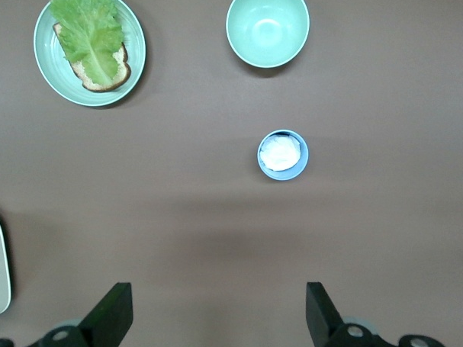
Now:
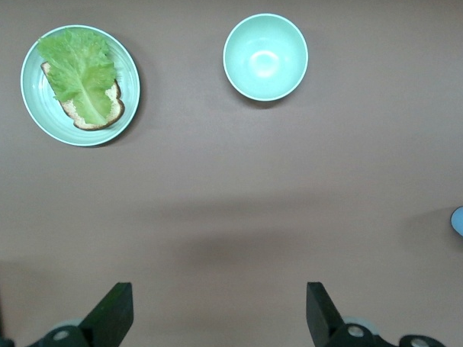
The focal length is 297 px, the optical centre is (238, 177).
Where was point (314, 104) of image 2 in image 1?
[314, 75]
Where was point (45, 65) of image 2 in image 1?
[57, 26]
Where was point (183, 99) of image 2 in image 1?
[187, 65]
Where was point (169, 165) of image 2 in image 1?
[171, 129]
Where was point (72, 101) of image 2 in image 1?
[81, 62]
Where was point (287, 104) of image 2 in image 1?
[288, 74]
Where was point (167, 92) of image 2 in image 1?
[172, 57]
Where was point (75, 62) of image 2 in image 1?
[85, 23]
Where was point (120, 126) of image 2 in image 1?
[125, 89]
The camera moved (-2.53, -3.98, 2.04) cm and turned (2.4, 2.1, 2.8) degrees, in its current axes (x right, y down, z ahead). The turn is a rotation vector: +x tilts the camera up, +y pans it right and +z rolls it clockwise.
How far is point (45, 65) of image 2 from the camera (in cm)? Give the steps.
In image 1: (57, 26)
Lens distortion: small
Without the rotation = (57, 26) rotated by (-2.4, -2.1, -2.8) degrees = (39, 47)
Disparity in y = 47 - 65 = -18 px
Pixels from centre = 47 - 177 = -130 px
Depth = (focal length · move down - pixels from centre · move ahead) / disparity = (297 · (-3.98) - (-130) · 2.04) / (-18) = (-1182.06 - (-265.2)) / (-18) = -916.86 / (-18) = 50.9 cm
